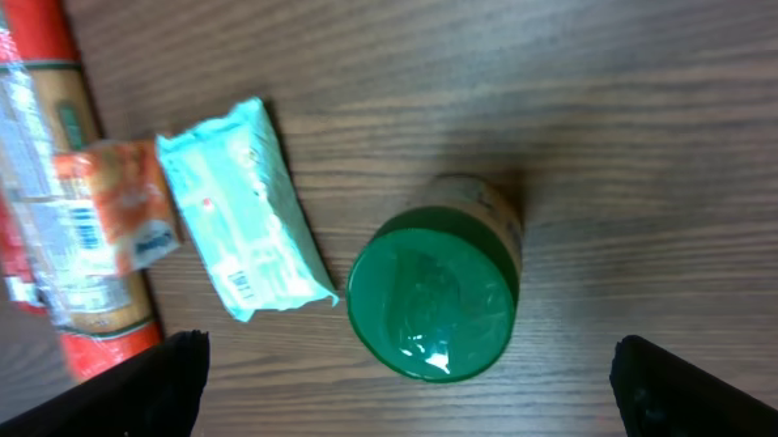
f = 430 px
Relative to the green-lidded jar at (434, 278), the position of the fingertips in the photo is lower.
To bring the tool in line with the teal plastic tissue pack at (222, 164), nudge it left.
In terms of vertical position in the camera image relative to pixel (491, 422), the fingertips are further up.
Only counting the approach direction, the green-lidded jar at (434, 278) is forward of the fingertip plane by 6 cm.
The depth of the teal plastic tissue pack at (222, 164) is 23 cm.
